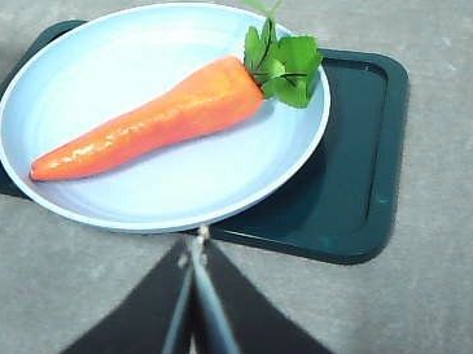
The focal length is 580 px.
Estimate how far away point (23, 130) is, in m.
0.363
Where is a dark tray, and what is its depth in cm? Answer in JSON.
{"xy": [331, 214], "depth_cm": 31.3}
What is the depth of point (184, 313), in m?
0.104
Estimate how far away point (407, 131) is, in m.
0.357
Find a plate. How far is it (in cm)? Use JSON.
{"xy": [121, 59], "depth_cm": 40.8}
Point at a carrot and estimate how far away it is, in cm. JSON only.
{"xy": [218, 96], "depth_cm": 33.3}
